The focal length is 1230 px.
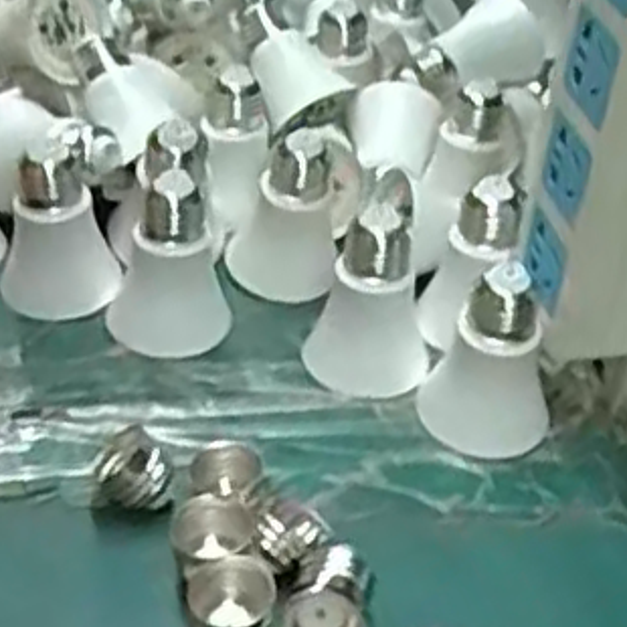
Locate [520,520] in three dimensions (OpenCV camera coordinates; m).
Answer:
(0.077, 0.076, 0.460)

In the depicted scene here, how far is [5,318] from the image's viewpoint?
0.511m

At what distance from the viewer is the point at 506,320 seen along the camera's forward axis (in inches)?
18.07

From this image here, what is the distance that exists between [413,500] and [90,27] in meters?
0.270

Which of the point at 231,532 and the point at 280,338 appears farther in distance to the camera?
the point at 280,338

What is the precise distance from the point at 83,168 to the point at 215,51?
0.551 ft

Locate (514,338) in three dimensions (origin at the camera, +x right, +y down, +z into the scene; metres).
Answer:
(0.075, 0.009, 0.463)

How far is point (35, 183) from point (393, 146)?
191 mm

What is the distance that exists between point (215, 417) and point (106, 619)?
10.0 centimetres

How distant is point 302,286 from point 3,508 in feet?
0.591

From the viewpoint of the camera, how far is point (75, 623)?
0.408m

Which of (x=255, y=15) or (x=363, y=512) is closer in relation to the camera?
(x=363, y=512)

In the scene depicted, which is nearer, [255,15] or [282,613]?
[282,613]

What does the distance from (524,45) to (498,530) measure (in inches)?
11.46

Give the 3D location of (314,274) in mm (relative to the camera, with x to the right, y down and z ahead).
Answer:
(0, -18, 556)

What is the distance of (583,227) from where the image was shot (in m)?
0.440

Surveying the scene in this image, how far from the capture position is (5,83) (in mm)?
562

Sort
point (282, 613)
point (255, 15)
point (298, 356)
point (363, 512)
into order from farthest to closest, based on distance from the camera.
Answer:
point (255, 15) > point (298, 356) > point (363, 512) > point (282, 613)

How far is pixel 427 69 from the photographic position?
62.5 centimetres

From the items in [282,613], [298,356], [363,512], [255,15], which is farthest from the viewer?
[255,15]

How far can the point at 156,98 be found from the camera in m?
0.573

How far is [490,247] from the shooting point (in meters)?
0.513

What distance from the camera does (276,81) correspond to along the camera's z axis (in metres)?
0.628
